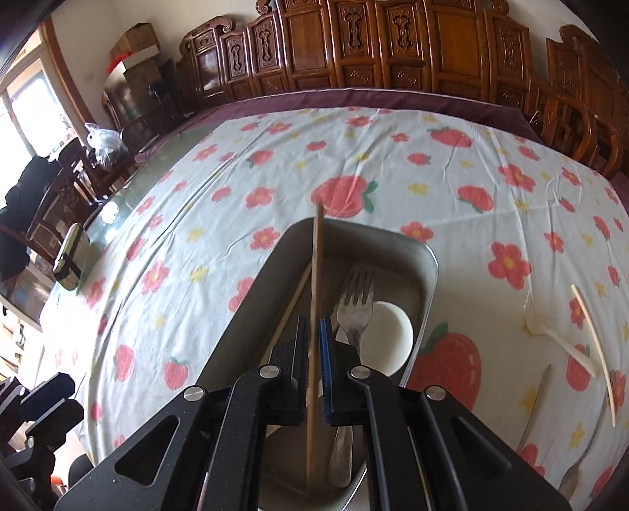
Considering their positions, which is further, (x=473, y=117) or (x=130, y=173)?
(x=130, y=173)

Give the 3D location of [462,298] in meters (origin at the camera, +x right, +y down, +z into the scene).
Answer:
(0.132, 0.030, 0.183)

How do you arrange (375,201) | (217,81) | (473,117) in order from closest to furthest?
(375,201) → (473,117) → (217,81)

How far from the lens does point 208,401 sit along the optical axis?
0.216 ft

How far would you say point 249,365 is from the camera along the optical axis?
185 mm

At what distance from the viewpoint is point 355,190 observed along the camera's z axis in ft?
0.942

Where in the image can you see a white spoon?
[387, 338]

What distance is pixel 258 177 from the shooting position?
354 mm

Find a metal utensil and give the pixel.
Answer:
(571, 479)

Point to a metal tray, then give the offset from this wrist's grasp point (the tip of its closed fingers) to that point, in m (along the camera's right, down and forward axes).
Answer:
[431, 271], offset (0.082, -0.032, 0.029)

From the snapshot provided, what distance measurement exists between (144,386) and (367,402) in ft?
0.840

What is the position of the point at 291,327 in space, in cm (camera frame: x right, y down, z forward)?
(-1.9, 5.3, 20.3)

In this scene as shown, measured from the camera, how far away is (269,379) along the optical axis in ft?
0.244

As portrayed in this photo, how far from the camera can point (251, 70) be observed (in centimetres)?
99.9

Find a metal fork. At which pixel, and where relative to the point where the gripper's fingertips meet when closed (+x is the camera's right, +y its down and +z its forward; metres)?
(356, 303), offset (0.030, -0.009, 0.045)

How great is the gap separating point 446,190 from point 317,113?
1.158 feet

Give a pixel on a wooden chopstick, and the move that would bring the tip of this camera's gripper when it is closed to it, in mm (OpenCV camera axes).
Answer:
(317, 252), offset (2, -45, 20)

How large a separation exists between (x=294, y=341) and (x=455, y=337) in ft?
0.475

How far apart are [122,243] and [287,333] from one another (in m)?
0.393

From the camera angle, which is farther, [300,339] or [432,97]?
[432,97]

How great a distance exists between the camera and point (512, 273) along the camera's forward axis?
7.14 inches

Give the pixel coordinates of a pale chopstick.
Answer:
(599,345)

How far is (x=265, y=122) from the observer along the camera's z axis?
0.498 meters
